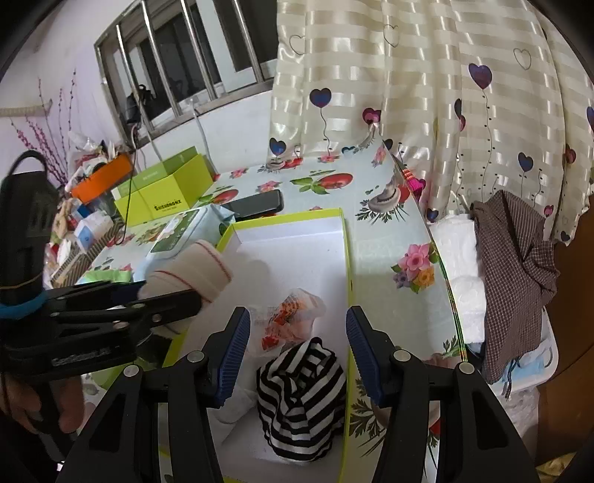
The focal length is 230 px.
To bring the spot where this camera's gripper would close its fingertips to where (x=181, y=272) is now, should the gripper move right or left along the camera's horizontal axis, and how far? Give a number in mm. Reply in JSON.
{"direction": "left", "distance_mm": 84}

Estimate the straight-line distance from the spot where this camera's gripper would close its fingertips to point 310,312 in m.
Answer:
0.062

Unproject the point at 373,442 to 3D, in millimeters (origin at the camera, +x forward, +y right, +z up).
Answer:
(109, 53, -130)

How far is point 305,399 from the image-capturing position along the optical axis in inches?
4.75

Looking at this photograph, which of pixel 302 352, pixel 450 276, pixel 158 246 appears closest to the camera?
pixel 302 352

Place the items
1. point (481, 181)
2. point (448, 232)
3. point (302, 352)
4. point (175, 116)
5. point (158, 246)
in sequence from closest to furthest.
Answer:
point (302, 352)
point (158, 246)
point (448, 232)
point (481, 181)
point (175, 116)

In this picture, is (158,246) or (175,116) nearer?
(158,246)

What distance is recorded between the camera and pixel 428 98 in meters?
0.343

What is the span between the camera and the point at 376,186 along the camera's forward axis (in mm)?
334

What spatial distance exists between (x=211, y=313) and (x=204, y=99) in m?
0.624

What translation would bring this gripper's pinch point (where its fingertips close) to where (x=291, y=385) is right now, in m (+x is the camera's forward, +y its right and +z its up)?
(0.003, -0.004, -0.050)

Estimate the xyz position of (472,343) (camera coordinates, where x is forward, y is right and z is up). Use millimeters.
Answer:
(315, 337, -173)

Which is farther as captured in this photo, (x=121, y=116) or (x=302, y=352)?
(x=121, y=116)

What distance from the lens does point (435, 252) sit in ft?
0.603

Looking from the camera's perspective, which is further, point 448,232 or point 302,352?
point 448,232

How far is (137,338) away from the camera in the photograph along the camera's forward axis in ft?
0.293

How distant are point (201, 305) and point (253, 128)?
505 millimetres

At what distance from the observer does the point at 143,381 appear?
0.059m

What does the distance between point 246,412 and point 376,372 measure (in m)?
0.114

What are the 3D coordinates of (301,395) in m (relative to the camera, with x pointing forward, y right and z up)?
(0.125, 0.003, -0.090)

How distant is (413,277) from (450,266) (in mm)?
263

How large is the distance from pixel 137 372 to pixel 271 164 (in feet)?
1.866

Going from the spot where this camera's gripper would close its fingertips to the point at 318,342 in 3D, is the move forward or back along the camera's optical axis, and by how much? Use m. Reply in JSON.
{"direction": "forward", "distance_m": 0.032}

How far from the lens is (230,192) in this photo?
0.498 m

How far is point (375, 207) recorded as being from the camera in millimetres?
303

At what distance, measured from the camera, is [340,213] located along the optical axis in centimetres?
27.0

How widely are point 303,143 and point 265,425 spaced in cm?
52.7
